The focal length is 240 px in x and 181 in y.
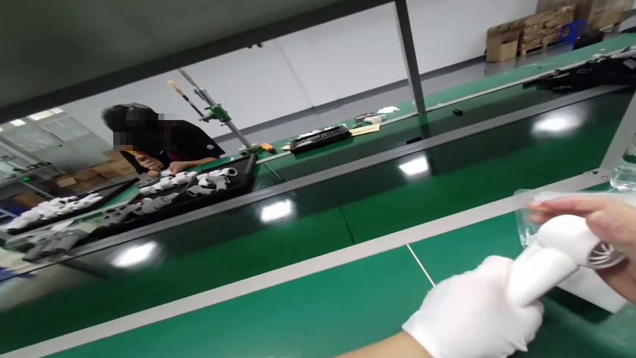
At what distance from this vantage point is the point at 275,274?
15.14 inches

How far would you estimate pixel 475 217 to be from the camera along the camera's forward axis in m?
0.35

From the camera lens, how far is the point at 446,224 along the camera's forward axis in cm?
35.8

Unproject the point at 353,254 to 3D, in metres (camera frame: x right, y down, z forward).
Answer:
(0.058, 0.166, 0.370)

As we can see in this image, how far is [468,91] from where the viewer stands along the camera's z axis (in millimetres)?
1273

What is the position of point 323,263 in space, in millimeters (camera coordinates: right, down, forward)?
(8, 184, 369)

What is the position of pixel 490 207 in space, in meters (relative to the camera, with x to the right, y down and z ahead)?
(0.304, 0.064, 0.359)

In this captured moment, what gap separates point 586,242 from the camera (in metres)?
0.12

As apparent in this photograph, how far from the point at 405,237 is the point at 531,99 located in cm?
108.7

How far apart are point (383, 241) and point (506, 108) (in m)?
0.98

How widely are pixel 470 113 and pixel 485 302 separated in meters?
1.07

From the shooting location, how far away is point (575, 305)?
0.18m

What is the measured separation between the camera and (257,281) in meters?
0.39

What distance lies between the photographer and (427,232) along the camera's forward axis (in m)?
0.36

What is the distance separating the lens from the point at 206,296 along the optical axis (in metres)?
0.39
